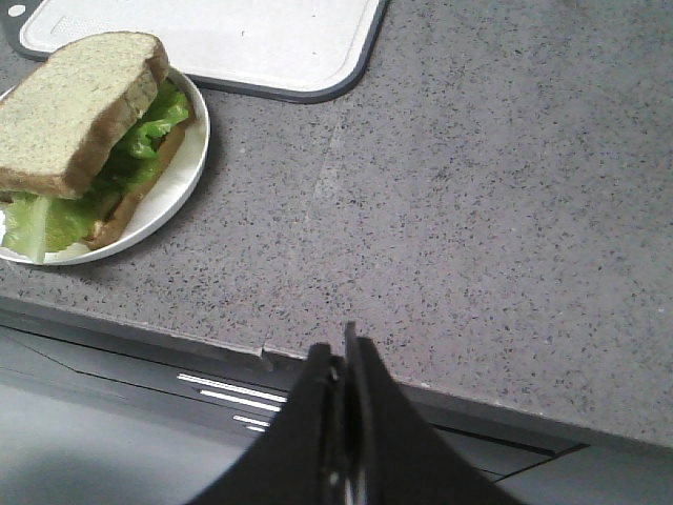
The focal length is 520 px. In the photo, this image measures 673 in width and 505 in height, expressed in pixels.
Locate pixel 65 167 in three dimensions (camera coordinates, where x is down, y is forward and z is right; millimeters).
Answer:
(-40, 285, -146)

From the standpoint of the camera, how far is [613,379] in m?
0.284

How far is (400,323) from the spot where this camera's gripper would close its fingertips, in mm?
196

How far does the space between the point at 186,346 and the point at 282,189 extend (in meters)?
0.122

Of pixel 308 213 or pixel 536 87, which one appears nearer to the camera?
pixel 308 213

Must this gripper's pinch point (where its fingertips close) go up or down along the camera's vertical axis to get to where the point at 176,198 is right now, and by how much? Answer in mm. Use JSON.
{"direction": "up", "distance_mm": 59}

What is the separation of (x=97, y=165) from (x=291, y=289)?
13.5 centimetres

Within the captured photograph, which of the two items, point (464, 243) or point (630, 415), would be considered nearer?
point (630, 415)

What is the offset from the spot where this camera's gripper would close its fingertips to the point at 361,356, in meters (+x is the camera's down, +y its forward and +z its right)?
(-0.009, -0.013, 0.003)

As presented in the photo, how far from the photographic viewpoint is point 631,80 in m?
0.383

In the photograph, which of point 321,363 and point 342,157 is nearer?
point 321,363

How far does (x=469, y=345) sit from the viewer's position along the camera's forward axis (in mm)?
298

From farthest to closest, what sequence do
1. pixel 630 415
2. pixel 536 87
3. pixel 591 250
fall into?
pixel 536 87 > pixel 591 250 > pixel 630 415

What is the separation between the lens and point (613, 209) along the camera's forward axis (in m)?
0.333

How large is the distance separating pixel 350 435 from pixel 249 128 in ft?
1.063

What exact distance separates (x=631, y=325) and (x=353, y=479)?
10.16 inches

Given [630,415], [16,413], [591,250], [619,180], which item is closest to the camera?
[630,415]

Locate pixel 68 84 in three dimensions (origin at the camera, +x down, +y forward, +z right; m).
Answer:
(-0.101, 0.341, -0.172)

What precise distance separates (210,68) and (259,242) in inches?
6.43

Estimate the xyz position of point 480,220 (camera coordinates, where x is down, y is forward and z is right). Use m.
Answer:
(-0.013, 0.337, 0.095)

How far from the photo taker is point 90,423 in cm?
112.6

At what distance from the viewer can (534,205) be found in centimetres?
33.9

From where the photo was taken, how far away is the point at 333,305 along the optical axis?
317 mm

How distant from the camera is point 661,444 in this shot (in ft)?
0.876

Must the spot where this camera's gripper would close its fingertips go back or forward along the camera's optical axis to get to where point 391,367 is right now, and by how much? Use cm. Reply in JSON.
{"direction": "forward", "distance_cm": 18.0}

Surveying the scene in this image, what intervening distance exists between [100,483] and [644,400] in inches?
42.94

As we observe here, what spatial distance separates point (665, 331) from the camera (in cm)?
29.4
